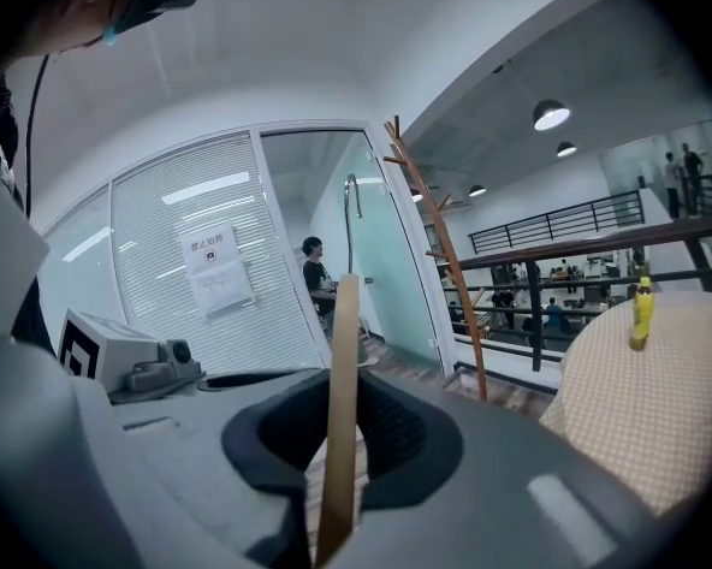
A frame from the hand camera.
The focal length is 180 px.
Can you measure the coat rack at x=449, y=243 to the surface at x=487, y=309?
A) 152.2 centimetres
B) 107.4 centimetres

B)

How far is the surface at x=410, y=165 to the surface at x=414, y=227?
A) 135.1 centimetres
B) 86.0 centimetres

B)

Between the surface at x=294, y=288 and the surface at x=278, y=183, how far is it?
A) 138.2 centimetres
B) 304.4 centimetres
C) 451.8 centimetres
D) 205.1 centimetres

B)

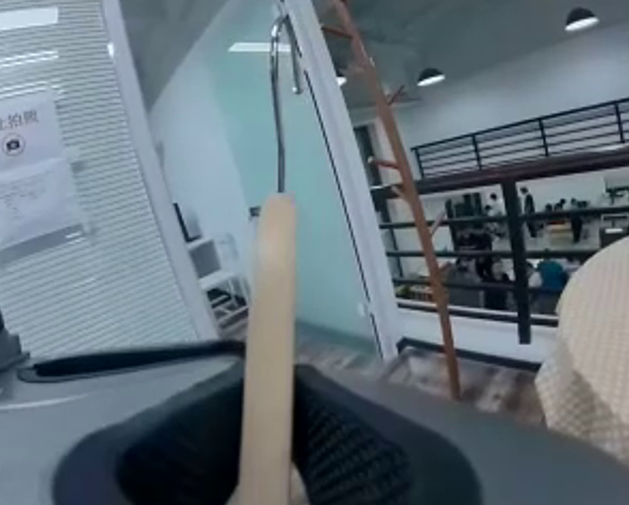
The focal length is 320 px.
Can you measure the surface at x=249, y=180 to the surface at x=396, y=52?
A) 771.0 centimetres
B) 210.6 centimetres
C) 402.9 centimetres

C)

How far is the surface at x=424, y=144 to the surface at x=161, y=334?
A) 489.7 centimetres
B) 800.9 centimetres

B)

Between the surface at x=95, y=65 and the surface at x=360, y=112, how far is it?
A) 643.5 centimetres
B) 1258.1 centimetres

A)

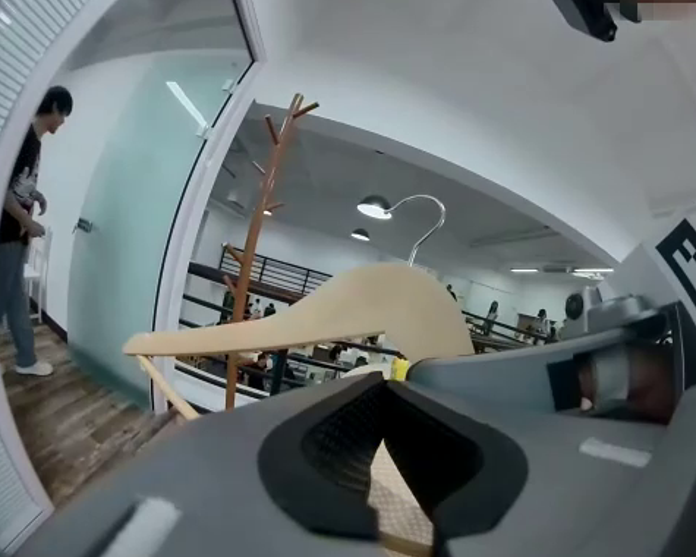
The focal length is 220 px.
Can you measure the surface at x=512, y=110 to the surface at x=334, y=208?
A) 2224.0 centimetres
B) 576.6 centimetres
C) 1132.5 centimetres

B)

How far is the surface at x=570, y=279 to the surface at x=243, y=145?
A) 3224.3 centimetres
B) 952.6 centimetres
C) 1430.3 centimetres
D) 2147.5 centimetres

B)

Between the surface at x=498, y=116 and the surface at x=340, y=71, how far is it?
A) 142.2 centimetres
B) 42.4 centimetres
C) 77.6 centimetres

A)

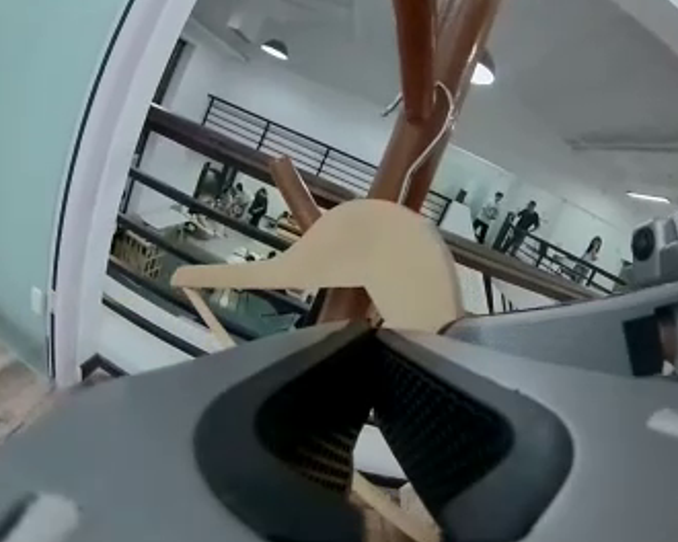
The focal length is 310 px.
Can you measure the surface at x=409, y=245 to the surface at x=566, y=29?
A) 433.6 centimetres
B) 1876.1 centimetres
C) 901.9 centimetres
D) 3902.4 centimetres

A)

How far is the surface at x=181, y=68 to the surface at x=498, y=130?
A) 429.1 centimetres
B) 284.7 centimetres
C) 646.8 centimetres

C)

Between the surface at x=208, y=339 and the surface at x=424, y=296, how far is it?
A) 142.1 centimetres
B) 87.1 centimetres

A)

